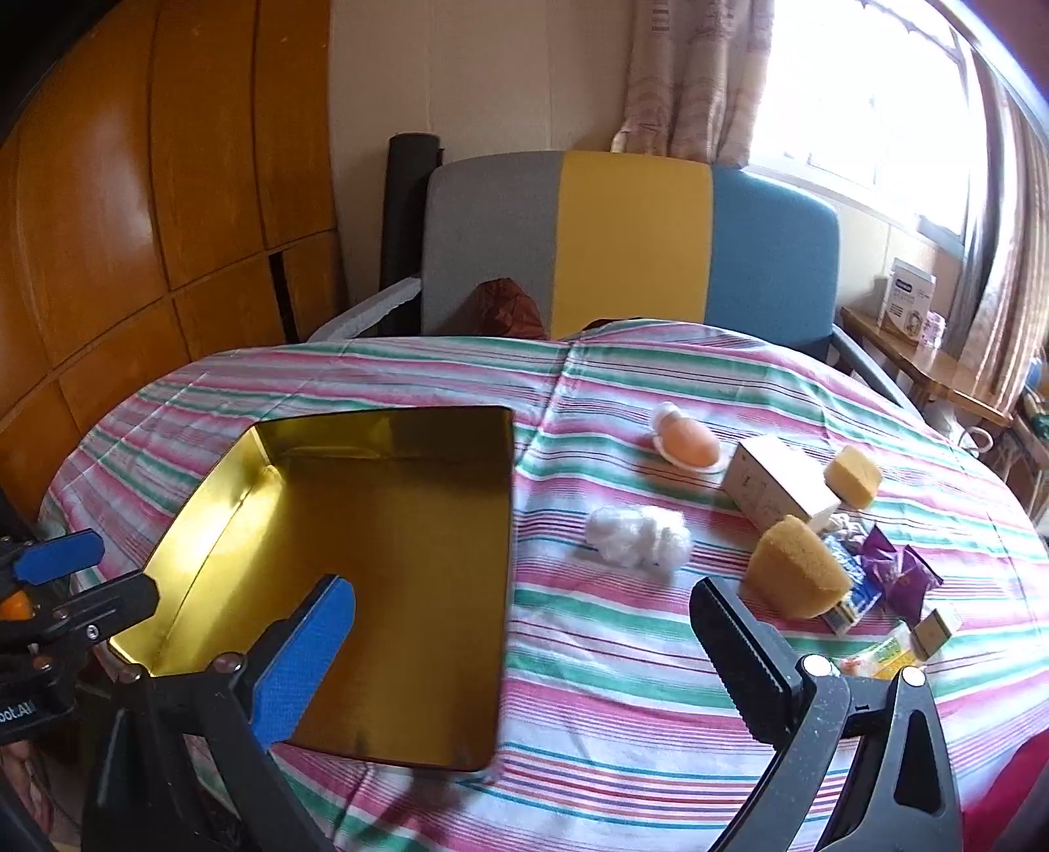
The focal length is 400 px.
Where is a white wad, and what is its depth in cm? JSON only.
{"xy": [638, 539], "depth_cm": 26.1}
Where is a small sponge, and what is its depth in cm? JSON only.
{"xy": [852, 474], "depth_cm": 30.2}
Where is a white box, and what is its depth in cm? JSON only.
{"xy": [775, 485], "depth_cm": 27.6}
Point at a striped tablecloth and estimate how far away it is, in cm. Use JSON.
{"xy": [623, 687], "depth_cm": 20.1}
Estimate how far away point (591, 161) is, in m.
0.795
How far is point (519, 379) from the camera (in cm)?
48.6
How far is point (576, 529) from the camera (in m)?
0.297
